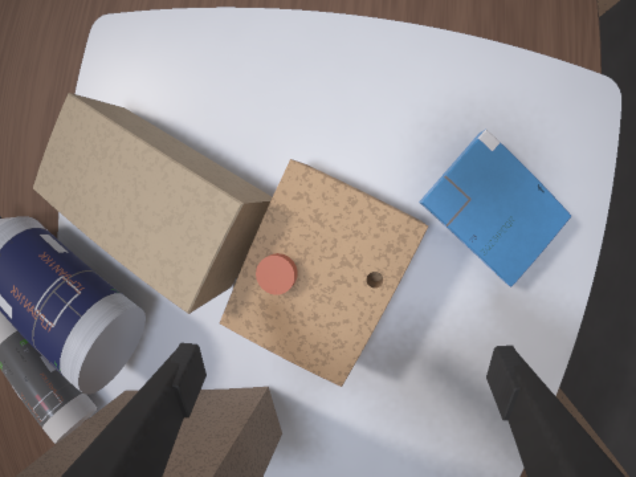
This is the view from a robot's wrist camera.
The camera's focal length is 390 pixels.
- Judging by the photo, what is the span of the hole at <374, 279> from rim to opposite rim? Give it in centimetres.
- roughly 0.8 centimeters
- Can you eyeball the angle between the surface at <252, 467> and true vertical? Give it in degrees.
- roughly 0°
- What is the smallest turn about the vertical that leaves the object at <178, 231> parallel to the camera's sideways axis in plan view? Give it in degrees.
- roughly 30°
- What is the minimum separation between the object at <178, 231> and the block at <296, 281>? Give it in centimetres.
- roughly 0.5 centimeters
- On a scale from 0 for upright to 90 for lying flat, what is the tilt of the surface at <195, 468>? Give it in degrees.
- roughly 0°
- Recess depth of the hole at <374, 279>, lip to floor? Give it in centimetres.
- roughly 1.4 centimeters
